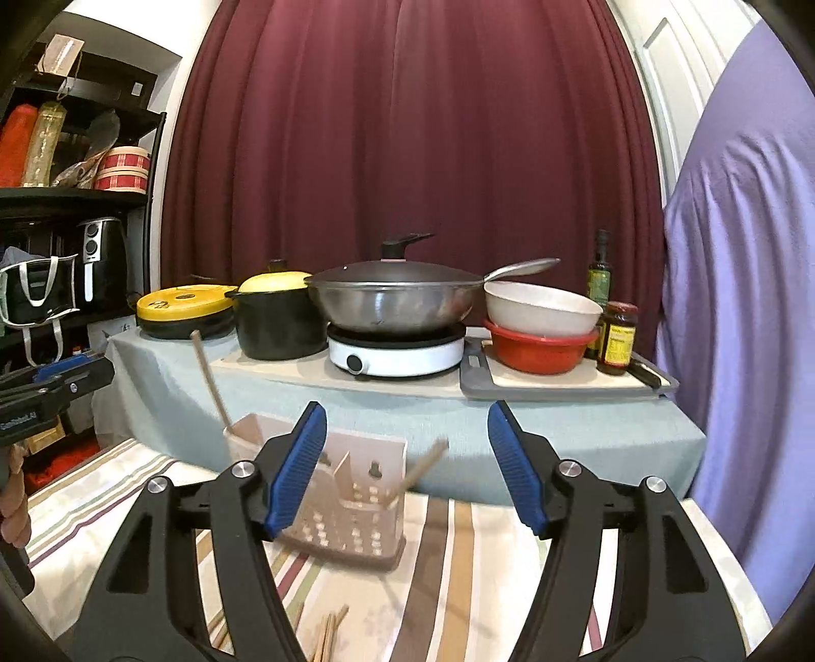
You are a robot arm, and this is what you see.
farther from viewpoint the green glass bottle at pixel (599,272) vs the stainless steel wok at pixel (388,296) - the green glass bottle
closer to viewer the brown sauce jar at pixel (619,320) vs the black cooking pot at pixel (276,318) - the brown sauce jar
